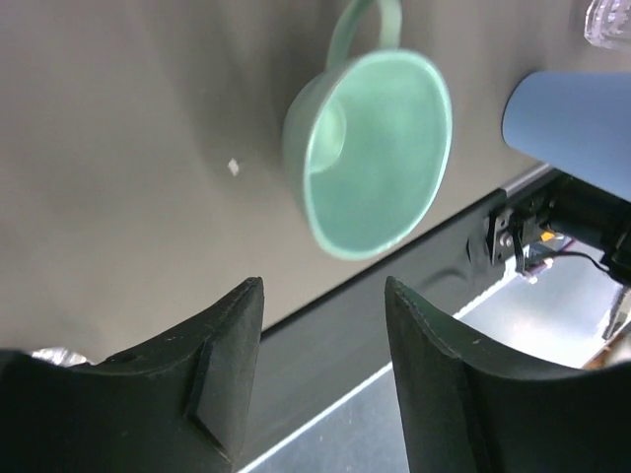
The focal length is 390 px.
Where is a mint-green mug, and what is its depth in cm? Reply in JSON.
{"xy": [367, 128], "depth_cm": 21.2}
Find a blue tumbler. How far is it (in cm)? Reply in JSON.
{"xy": [566, 118], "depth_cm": 25.2}
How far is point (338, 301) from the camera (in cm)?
29.1
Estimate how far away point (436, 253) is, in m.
0.333
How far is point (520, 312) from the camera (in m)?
0.492
